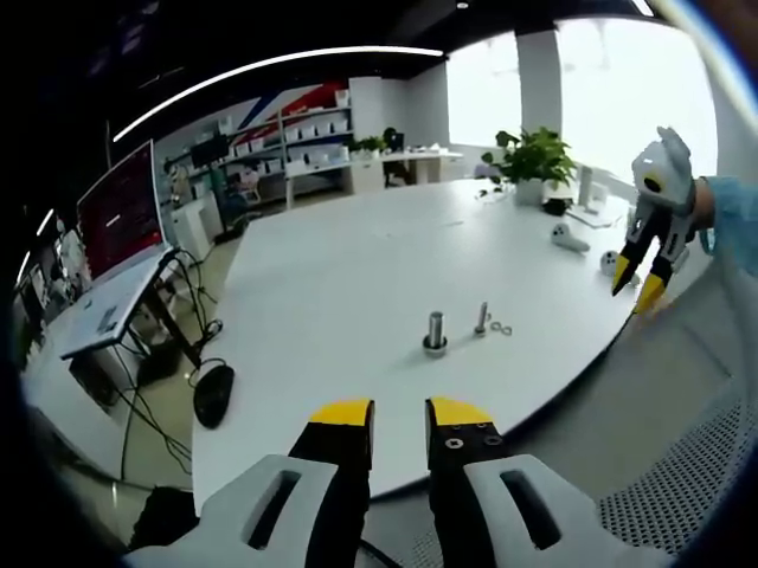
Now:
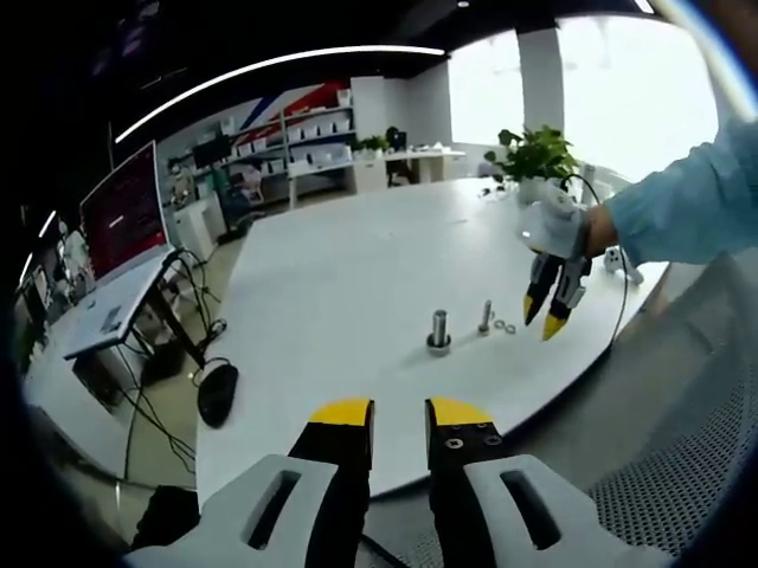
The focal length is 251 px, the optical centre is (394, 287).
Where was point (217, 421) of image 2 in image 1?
[213, 422]
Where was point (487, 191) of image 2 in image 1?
[484, 192]
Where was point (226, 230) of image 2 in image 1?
[223, 230]
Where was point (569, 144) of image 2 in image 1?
[566, 146]
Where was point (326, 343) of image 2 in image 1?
[322, 345]
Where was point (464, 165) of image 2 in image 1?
[461, 166]
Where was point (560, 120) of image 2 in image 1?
[558, 121]
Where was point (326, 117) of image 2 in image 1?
[323, 117]
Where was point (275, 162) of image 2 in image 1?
[272, 162]
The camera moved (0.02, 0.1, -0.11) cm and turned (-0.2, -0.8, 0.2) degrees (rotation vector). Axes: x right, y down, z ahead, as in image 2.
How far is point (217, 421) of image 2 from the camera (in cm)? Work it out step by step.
Same point in image 1: (213, 422)
Lens distortion: too large to triangulate
Depth: about 25.7 cm
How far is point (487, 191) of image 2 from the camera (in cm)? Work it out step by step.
Same point in image 1: (484, 192)
Lens distortion: too large to triangulate
Depth: about 88.3 cm
